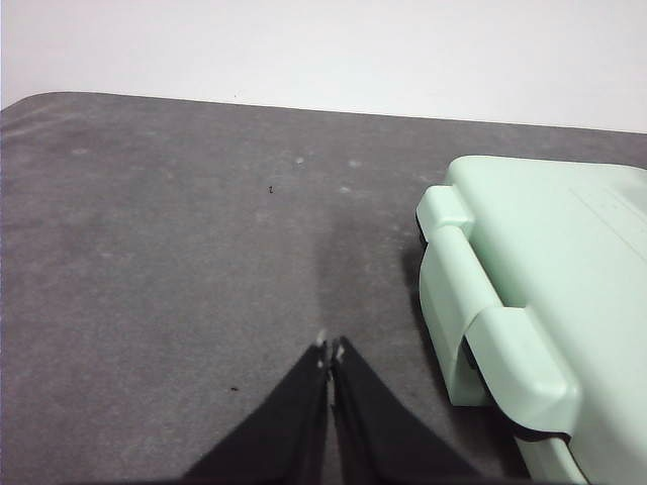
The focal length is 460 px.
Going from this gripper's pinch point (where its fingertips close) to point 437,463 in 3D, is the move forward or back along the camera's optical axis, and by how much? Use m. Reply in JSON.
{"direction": "back", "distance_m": 0.055}

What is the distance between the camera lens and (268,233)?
1.275 ft

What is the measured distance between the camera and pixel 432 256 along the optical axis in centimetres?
27.6

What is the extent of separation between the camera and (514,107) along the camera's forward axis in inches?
28.21

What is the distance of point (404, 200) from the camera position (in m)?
0.466

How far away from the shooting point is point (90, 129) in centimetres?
54.5

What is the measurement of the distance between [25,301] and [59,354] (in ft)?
0.192

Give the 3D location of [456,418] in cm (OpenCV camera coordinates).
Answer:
(6.8, 9.5, 25.0)

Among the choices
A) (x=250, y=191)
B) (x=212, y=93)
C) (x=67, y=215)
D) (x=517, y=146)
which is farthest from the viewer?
(x=212, y=93)

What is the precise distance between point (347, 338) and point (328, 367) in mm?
194

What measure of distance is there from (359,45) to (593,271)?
52.9cm

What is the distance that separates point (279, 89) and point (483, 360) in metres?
0.575

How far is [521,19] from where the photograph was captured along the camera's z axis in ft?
2.118

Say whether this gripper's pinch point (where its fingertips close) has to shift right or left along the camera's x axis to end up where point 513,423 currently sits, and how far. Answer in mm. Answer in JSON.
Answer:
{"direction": "right", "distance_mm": 70}

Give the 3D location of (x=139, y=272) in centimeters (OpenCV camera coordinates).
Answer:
(-13.8, 2.1, 33.1)

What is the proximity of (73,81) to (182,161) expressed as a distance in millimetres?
298

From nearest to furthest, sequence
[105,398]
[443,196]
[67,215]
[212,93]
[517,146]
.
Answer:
[105,398] < [443,196] < [67,215] < [517,146] < [212,93]

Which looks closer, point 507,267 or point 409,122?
point 507,267

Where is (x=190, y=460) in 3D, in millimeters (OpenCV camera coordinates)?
(-66, 103, 218)

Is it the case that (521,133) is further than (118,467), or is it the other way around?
(521,133)

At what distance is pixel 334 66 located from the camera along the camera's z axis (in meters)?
0.667

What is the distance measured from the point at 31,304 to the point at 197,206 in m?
0.158

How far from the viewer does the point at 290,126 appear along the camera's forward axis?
2.029ft

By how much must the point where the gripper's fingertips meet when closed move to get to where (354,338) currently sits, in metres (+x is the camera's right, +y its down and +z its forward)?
(0.014, 0.032, 0.171)

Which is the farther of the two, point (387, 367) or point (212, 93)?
point (212, 93)

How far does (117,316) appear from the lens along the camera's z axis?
0.956 ft

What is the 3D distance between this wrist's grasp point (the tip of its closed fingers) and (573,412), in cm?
10.7
